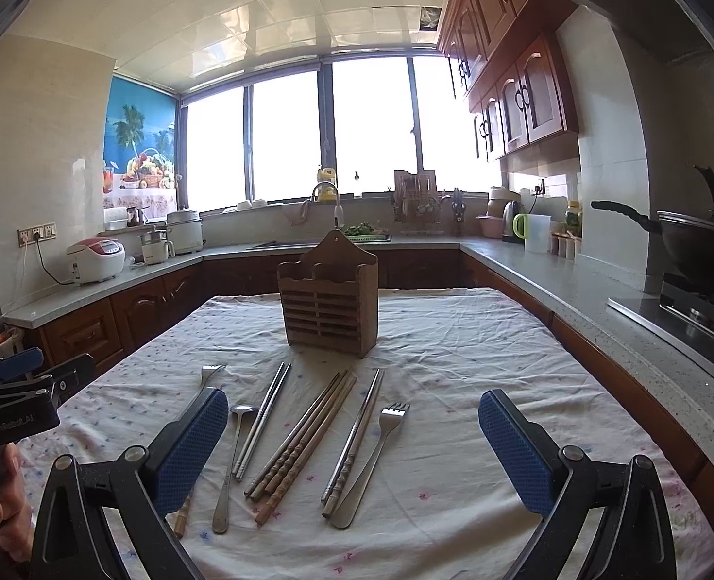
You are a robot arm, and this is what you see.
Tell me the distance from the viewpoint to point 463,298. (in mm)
Around 683 millimeters.

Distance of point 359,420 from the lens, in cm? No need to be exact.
Around 30 centimeters.

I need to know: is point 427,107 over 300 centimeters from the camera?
No.

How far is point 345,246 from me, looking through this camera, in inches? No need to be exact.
Around 19 inches.

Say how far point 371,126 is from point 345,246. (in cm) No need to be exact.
Around 191 centimeters.

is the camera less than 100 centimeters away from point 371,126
No.

